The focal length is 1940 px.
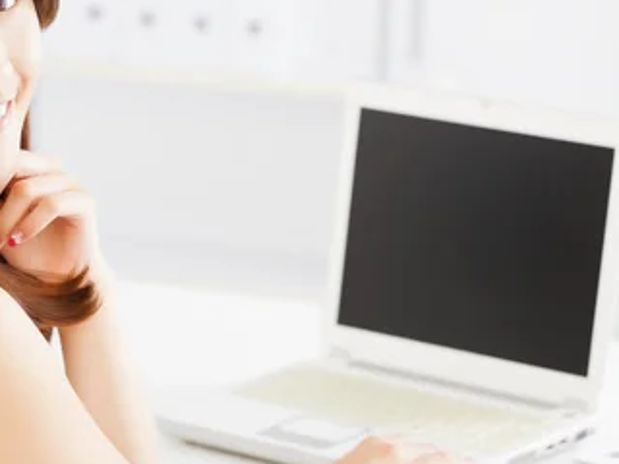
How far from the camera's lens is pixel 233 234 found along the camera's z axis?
13.2 feet

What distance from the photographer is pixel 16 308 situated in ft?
4.92

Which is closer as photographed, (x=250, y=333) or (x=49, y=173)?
(x=49, y=173)

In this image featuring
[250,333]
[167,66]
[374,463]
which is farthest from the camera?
[167,66]

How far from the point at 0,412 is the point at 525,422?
2.26 feet

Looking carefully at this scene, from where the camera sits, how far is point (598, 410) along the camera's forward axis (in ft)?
6.71

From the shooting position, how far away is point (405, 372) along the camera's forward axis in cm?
210

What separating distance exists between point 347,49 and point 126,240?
0.63m

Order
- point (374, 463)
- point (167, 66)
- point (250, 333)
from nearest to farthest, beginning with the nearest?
1. point (374, 463)
2. point (250, 333)
3. point (167, 66)

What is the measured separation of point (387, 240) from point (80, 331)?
411mm

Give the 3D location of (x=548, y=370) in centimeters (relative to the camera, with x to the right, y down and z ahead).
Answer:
(25, 14, 201)

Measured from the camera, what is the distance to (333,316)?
2128 millimetres

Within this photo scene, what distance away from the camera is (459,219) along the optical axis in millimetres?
2043

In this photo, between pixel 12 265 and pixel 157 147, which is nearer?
pixel 12 265

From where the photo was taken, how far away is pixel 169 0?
139 inches

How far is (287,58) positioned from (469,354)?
159 centimetres

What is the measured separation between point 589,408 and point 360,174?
0.35 meters

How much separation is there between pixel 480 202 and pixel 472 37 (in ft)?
6.19

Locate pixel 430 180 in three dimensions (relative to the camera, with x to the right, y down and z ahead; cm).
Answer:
(13, -5, 206)

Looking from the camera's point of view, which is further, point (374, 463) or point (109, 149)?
point (109, 149)

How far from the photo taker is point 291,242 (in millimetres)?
4015

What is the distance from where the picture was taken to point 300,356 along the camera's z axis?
224 cm

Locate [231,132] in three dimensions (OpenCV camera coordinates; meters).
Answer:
(-0.16, -0.20, 3.97)
